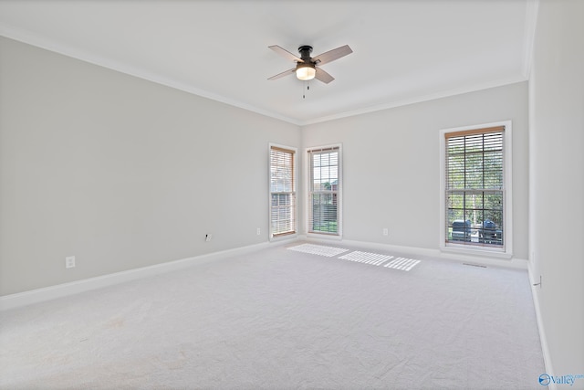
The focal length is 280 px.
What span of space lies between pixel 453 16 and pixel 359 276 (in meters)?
3.01

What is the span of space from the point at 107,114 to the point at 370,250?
460 centimetres

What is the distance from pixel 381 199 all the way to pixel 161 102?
4048mm

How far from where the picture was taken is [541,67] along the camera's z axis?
2.29 metres

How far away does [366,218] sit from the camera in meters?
5.51

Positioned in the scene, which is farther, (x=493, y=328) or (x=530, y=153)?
(x=530, y=153)

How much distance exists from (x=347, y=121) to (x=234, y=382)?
5.07m

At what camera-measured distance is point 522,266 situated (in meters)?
3.97

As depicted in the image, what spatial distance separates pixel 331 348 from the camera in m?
2.05

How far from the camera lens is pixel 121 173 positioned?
3.59m

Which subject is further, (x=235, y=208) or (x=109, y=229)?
(x=235, y=208)

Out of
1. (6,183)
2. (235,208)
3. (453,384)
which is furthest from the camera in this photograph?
(235,208)

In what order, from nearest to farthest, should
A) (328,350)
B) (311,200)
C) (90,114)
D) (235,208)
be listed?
(328,350) < (90,114) < (235,208) < (311,200)

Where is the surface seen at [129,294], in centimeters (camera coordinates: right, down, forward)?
(-182, 111, 314)

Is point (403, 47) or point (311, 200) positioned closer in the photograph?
point (403, 47)

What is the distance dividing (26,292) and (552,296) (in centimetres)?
446

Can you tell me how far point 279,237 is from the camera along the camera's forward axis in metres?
5.91

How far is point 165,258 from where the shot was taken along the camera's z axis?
405cm

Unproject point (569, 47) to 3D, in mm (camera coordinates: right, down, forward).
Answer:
(1211, -644, 1224)

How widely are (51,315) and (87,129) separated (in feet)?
6.62

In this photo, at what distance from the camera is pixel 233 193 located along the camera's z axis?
16.4 ft

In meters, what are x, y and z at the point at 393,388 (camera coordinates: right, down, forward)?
(0.59, 1.13, 1.63)

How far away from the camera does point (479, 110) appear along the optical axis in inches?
169
